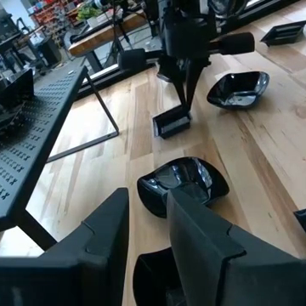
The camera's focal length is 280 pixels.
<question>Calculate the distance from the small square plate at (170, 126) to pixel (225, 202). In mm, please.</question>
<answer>Approximately 180 millimetres.</answer>
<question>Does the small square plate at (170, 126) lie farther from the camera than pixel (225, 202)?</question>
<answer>Yep.</answer>
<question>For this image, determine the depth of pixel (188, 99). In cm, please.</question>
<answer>Approximately 43.0 centimetres.</answer>
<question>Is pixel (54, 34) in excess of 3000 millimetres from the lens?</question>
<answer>Yep.</answer>
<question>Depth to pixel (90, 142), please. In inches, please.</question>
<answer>Approximately 21.0 inches.</answer>
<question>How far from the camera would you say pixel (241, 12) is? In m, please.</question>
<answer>Approximately 0.710 metres.</answer>
